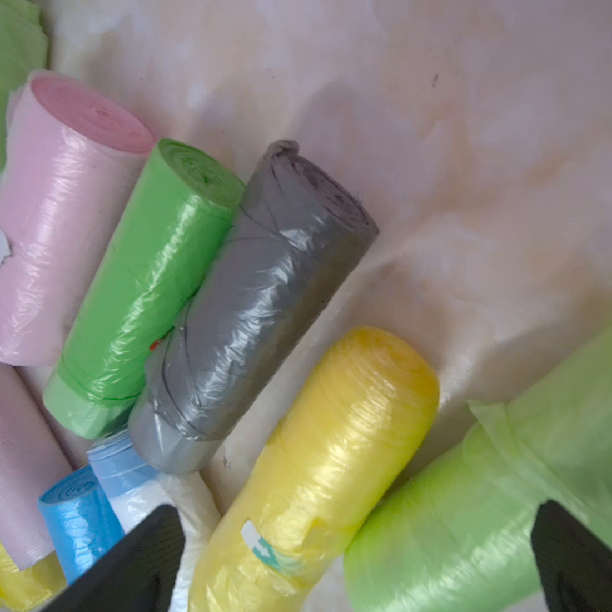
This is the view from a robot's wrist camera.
If a person described the light green roll at x=573, y=473 as being to the left of the yellow roll at x=317, y=473 here, did they get it right? Answer: No
If the robot turns its camera a little to the left, does the light green roll at x=573, y=473 move toward the middle of the view? Answer: No
